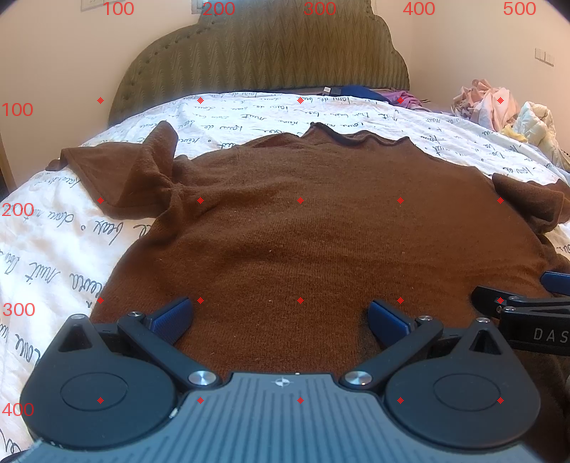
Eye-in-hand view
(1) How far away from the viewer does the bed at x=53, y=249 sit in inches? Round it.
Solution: 6 inches
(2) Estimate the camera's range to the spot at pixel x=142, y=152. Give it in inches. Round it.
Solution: 9 inches
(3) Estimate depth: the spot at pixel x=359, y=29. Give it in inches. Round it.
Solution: 46 inches
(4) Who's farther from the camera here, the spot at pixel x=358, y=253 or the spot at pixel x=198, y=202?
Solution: The spot at pixel x=198, y=202
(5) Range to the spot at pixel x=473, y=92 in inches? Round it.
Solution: 30 inches
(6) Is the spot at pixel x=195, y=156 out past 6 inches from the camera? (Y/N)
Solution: Y
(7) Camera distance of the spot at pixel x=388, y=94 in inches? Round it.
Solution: 37 inches
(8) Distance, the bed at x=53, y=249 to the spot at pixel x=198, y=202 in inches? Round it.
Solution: 5 inches
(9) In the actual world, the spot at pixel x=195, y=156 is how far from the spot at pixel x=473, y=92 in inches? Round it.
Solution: 44 inches
